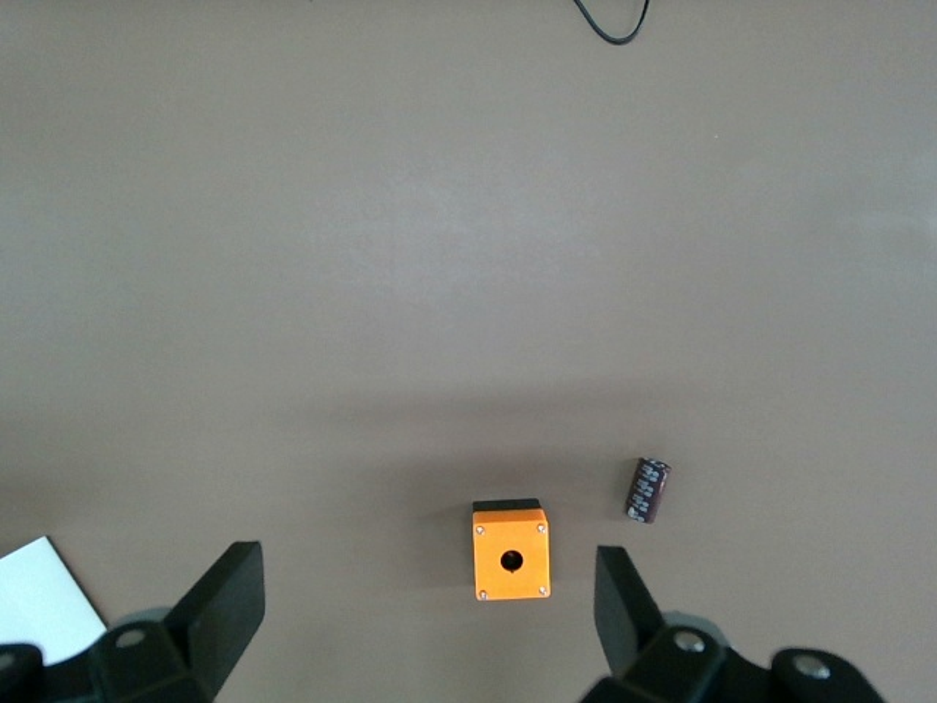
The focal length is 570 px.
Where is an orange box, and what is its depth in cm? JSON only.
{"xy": [508, 527], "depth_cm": 54.6}
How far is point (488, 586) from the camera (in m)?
0.550
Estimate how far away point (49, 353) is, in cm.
58.1
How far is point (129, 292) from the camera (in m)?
0.577
